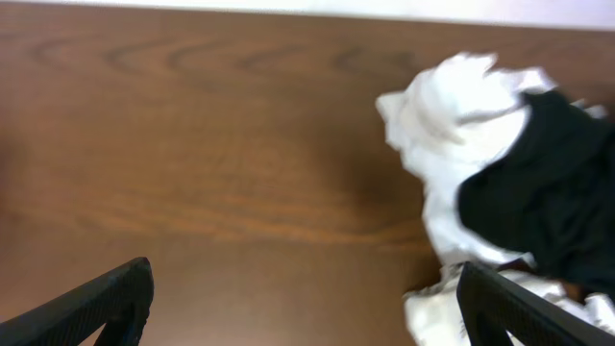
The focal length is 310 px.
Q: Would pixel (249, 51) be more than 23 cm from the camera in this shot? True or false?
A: true
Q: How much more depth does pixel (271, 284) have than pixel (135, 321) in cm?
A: 24.5 cm
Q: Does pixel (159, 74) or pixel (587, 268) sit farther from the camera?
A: pixel (159, 74)
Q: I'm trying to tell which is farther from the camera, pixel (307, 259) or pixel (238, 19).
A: pixel (238, 19)
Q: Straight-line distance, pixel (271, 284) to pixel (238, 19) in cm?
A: 38.3 cm
